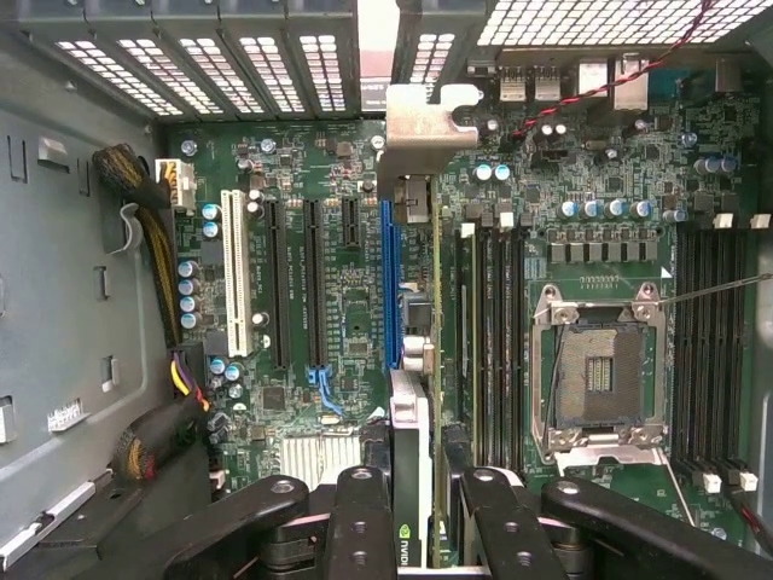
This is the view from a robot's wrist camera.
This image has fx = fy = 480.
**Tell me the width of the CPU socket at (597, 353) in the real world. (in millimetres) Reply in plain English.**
The span of the CPU socket at (597, 353) from edge to edge is 77 millimetres.

